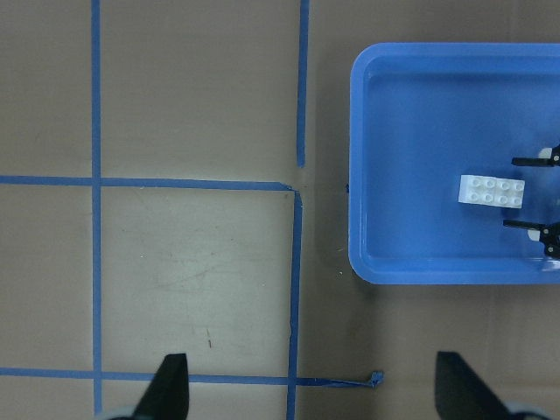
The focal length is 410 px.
The spot at (347, 244) sits 489 mm from the camera.
The spot at (157, 220) appears at a camera distance of 490 mm.
The z-distance from the camera to the spot at (513, 297) is 493 mm.
The image puts the spot at (61, 185) at a depth of 487 mm.
Measured from the camera, the spot at (243, 230) is 489 mm away.
The scene depth at the spot at (146, 346) is 503 mm.
